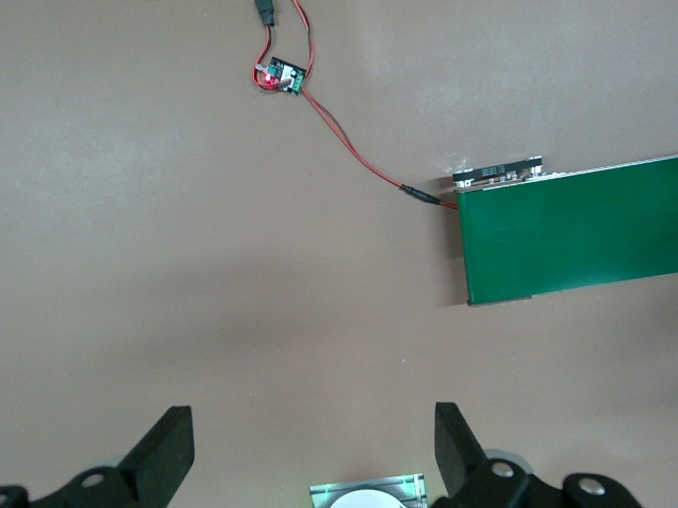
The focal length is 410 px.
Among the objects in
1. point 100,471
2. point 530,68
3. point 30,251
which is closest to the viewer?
point 100,471

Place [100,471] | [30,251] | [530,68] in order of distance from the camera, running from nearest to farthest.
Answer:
1. [100,471]
2. [530,68]
3. [30,251]

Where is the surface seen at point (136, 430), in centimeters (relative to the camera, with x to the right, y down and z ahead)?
(-34.4, 28.7, 68.0)

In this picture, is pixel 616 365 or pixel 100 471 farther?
pixel 616 365

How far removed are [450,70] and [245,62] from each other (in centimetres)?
27.5

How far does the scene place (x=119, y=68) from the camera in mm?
554

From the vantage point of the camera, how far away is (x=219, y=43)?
21.42 inches

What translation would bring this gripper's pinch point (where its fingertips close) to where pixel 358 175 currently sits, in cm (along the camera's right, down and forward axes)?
(3.3, -18.0, 41.4)

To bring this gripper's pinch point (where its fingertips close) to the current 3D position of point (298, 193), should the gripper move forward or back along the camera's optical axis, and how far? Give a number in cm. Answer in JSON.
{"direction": "forward", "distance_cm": 42.2}

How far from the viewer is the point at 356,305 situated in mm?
621

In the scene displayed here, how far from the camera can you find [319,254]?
605 millimetres

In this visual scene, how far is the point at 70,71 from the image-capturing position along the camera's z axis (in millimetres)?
556

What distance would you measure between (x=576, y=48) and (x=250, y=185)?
1.553 ft

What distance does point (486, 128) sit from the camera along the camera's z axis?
0.56 metres

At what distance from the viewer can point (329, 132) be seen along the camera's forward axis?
56.6cm

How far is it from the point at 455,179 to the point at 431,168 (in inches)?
2.58

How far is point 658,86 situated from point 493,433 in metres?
0.56

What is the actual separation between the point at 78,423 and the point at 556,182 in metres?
0.82

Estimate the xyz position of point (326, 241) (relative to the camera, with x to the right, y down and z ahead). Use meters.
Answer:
(-0.023, -0.025, 0.601)

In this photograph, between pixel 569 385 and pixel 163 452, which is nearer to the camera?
pixel 163 452

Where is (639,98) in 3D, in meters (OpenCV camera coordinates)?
(0.397, -0.214, 0.544)

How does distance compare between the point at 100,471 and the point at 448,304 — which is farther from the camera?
the point at 448,304

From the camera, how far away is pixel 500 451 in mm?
669

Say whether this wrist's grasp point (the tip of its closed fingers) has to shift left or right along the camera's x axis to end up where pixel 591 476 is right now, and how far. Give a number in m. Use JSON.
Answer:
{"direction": "right", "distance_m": 0.071}

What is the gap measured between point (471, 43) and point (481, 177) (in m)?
0.18

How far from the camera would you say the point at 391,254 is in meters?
0.60

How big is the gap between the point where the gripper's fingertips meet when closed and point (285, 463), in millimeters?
600
